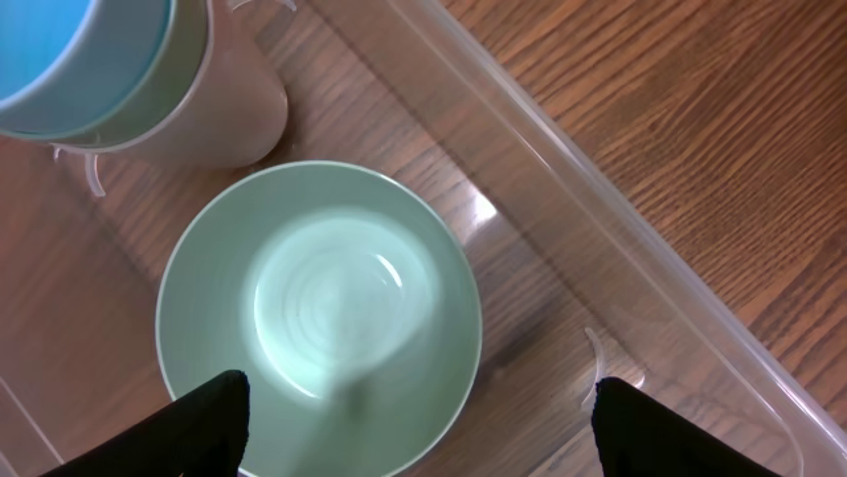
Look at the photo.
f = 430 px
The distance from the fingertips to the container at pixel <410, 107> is 0.156 metres.
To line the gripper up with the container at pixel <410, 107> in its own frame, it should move 0.007 metres left and 0.037 metres up.
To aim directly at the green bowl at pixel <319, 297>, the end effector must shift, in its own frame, down.
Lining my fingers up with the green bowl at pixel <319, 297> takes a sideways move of 0.052 metres left.
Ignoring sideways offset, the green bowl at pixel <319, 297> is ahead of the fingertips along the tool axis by 0.110 metres.
